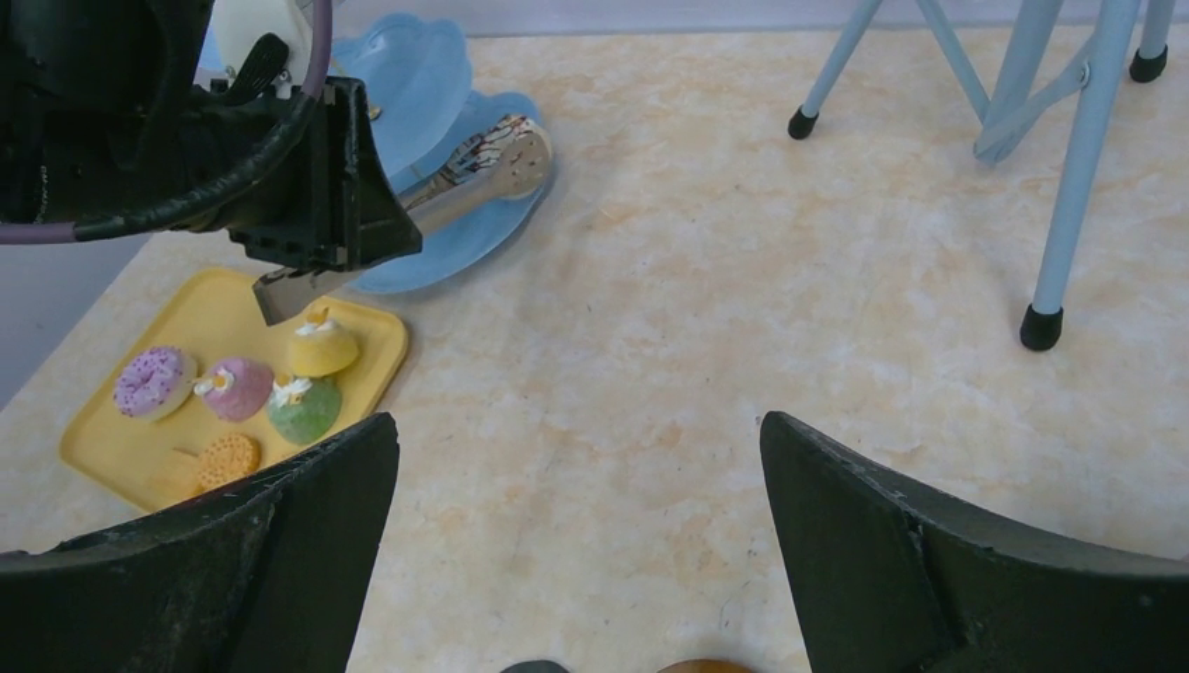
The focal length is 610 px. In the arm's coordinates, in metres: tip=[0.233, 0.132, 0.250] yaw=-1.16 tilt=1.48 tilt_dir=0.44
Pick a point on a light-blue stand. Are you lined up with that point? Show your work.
Light-blue stand: pixel (1087, 66)
Where the gripper would land if lowered vertically: (703, 611)
Gap right in the picture ≈ 0.218 m
Gap up in the picture ≈ 0.193 m
Picture right, in the arm's axes = (cos(yaw), sin(yaw)) = (cos(-1.16), sin(-1.16)) = (0.399, -0.917)
Picture up, in the arm's axes = (-sin(yaw), cos(yaw)) = (0.917, 0.399)
Move = gap right × picture right + gap up × picture up = 0.218 × (0.399, -0.917) + 0.193 × (0.917, 0.399) = (0.264, -0.123) m
New position = tip + move = (0.233, 0.132) + (0.264, -0.123) = (0.497, 0.009) m
Length of the move = √(0.264² + (-0.123)²) = 0.291 m
Lined up (within 0.02 m)? 0.291 ≥ 0.02, so no
